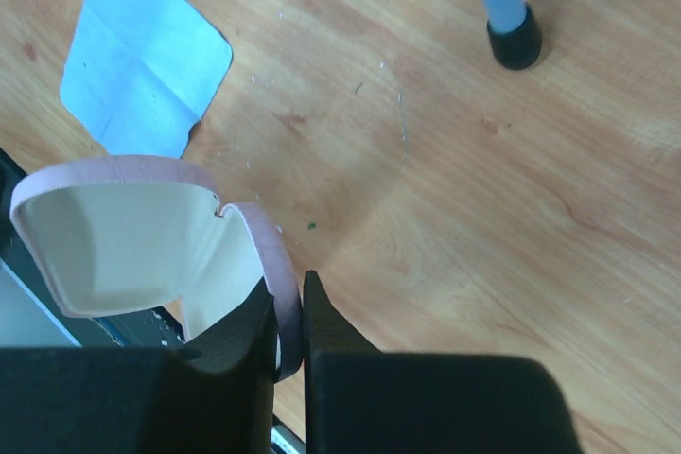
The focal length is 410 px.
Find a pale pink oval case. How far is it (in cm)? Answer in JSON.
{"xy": [136, 243], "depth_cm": 16.3}
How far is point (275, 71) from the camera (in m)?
0.244
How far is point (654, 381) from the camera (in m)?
0.193
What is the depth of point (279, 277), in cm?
11.9
